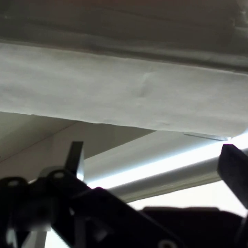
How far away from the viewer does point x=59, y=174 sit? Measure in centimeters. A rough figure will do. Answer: 11
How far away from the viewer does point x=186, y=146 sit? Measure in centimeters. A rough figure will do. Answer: 43
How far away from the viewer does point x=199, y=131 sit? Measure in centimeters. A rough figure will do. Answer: 24
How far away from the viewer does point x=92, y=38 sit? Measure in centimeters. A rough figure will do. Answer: 17
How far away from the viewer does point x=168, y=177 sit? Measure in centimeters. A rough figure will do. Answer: 45
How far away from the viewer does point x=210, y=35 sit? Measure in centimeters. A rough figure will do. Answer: 20
